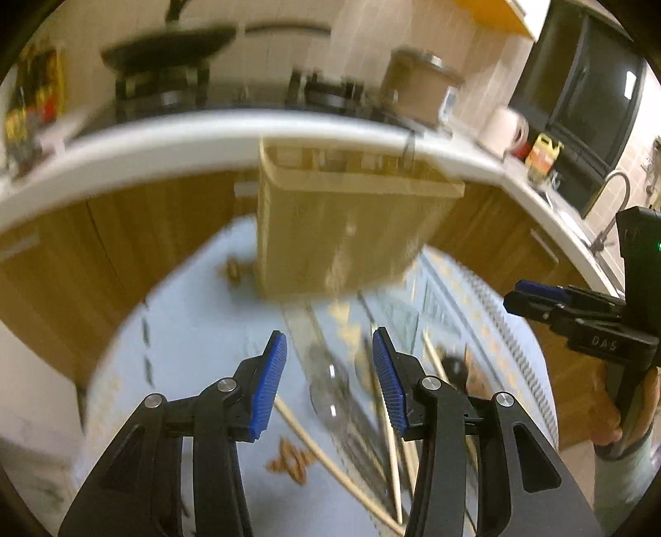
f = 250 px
The patterned blue cloth at (198, 331) and the white kitchen counter at (165, 136) sit about twenty-two centimetres from each other.
The white kitchen counter at (165, 136) sits twenty-two centimetres from the camera.
Along the camera's viewing axis, the patterned blue cloth at (198, 331) is twenty-one centimetres out.
The bamboo utensil holder at (343, 231) has a depth from the camera of twenty centimetres.
The scene depth at the spot at (353, 377) is twenty-two centimetres.
The depth of the spot at (443, 272) is thirty-five centimetres.
